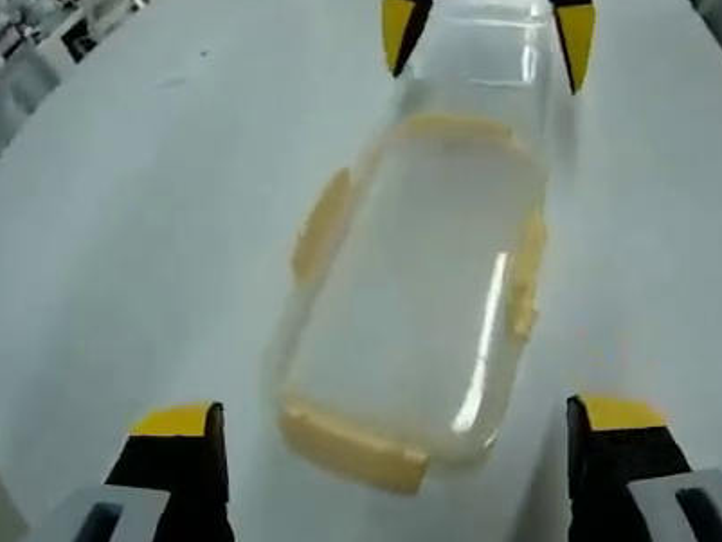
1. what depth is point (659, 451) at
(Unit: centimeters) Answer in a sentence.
It's roughly 6.2cm from the lens.
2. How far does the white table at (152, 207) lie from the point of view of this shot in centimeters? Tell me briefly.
Roughly 27.0cm from the viewpoint.
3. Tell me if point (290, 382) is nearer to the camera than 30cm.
Yes
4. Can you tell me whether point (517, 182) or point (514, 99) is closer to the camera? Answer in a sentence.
Point (517, 182) sits closer.
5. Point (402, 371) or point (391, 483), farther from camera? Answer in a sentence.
That's point (402, 371).
